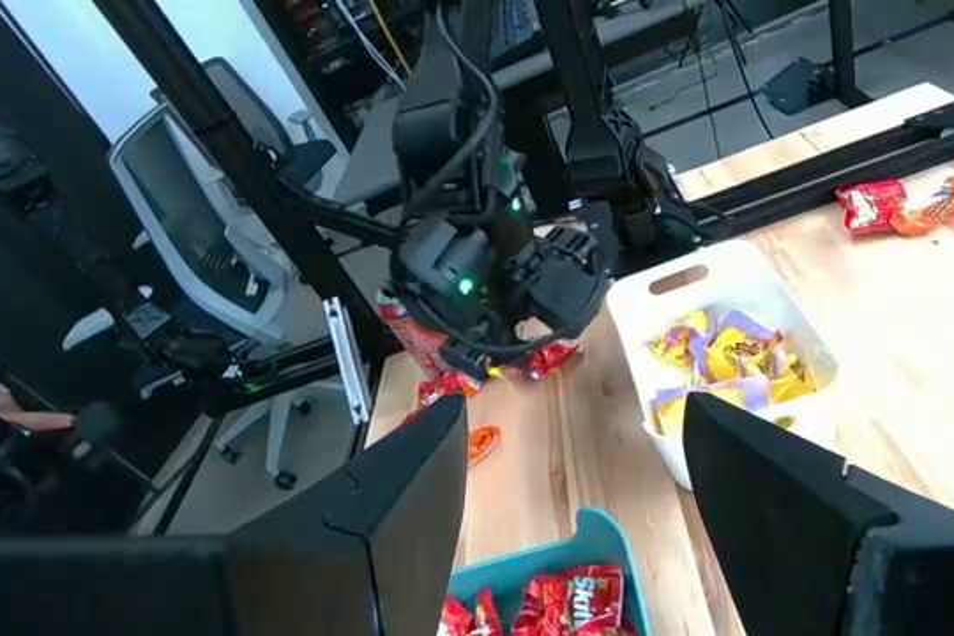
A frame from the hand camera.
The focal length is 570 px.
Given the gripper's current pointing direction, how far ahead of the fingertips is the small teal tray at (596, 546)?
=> Still 21.0 cm.
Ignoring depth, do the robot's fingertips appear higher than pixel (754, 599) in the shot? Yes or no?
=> Yes.
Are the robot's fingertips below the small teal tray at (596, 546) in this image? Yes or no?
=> No.
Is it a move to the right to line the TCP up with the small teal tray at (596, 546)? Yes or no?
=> Yes
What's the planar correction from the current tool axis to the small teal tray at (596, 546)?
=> Move 3.3 cm right and 22.3 cm down.
